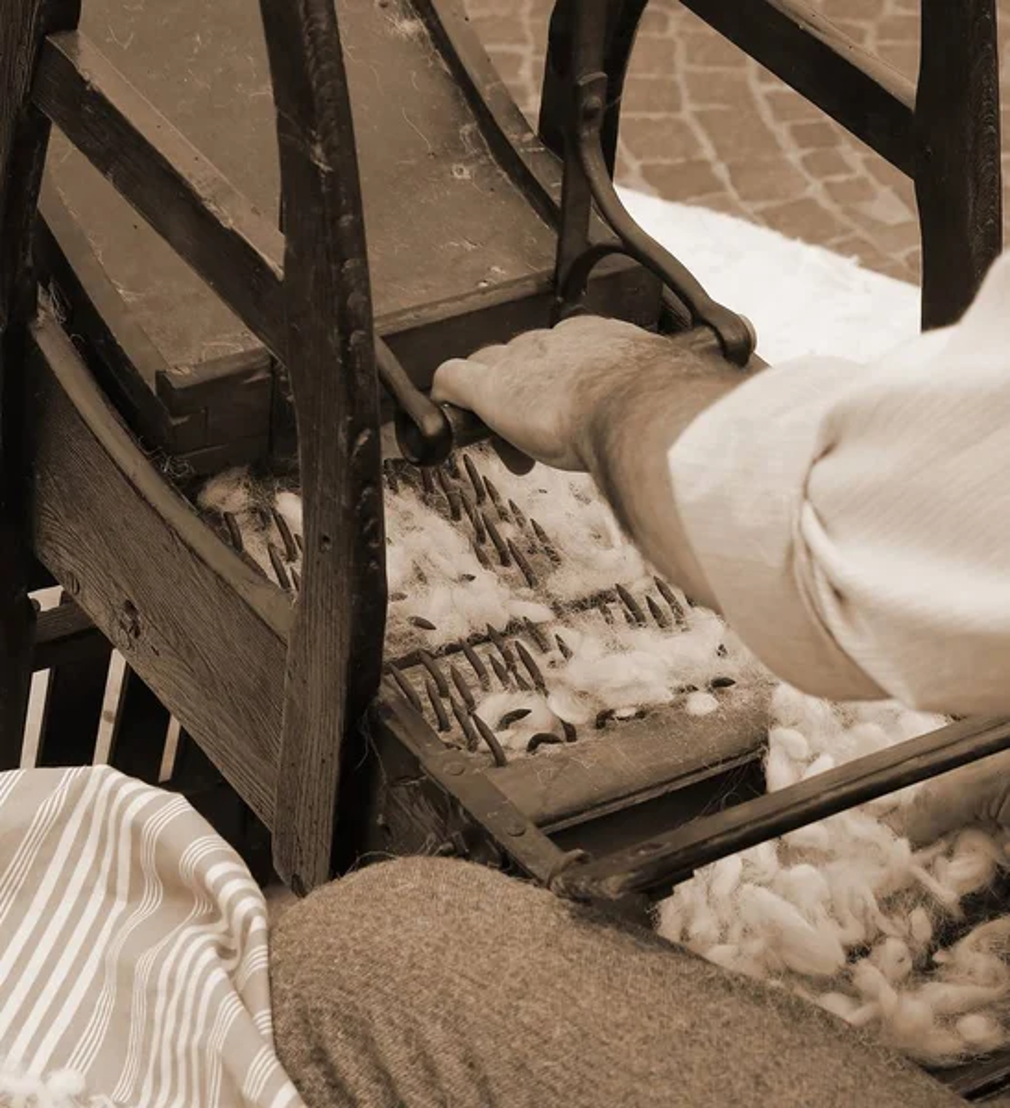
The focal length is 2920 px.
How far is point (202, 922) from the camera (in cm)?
152.0
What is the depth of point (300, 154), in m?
1.407
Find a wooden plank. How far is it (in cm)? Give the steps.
Position in the image: (156, 575)
Edge pixels: (34, 331), (270, 822)
Size in pixels = sqrt((270 - 34)^2 + (822 - 331)^2) = 545 px
True size: about 32.0 cm
Distance = focal length * true size / size in pixels = 2920 * 32.0 / 545 = 171.4 cm
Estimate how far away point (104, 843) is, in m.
1.575
